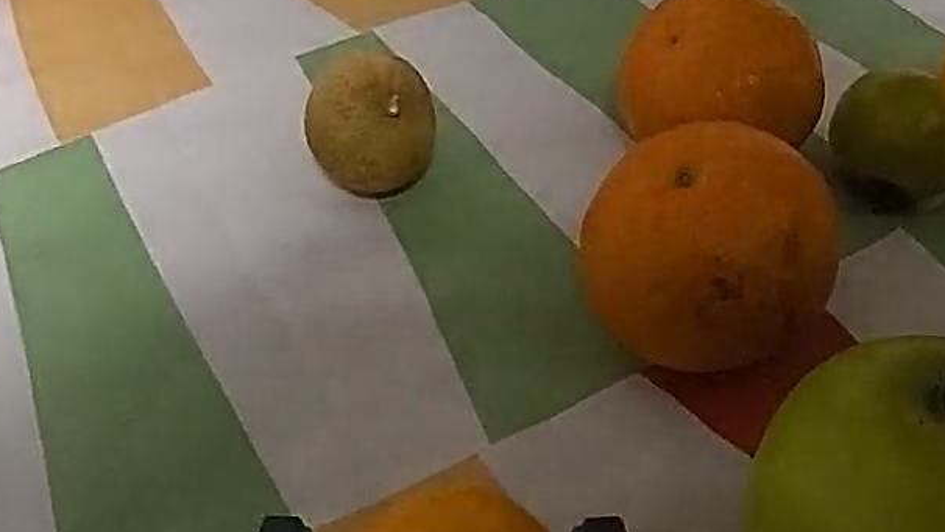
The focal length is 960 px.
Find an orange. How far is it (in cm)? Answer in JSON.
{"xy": [705, 236], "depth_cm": 13.6}
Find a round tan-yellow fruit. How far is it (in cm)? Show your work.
Location: (368, 116)
Endpoints: (369, 52), (369, 195)
Apparent size = 195 - 52 = 143 px
Physical size ≈ 2.8 cm
Depth = focal length * physical size / apparent size = 960 * 2.8 / 143 = 18.8 cm
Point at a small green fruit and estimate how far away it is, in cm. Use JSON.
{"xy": [897, 131], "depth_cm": 17.0}
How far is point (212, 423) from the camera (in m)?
0.152
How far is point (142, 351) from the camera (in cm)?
16.3
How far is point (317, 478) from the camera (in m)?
0.145
